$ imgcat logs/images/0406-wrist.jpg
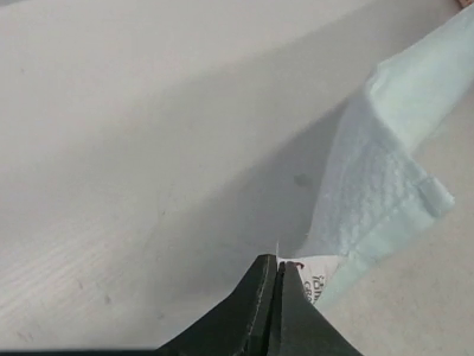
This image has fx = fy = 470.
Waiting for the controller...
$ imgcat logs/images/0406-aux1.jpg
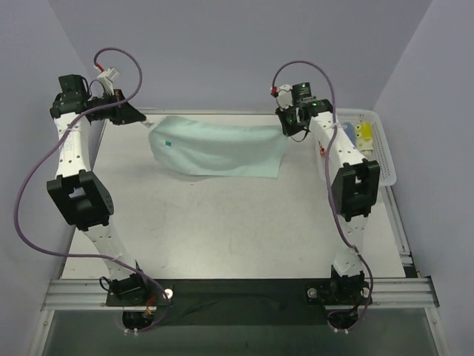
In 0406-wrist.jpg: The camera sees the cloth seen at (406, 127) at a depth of 29.8 centimetres.
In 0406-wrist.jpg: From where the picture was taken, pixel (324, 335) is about 8.3 centimetres away.
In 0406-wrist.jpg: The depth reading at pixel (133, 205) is 40.3 centimetres.
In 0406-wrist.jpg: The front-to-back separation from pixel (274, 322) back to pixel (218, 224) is 33.7 centimetres.
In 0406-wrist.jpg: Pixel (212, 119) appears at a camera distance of 45.5 centimetres.
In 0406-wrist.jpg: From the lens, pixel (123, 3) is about 45.2 centimetres away.
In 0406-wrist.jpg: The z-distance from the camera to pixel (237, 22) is 49.8 centimetres.
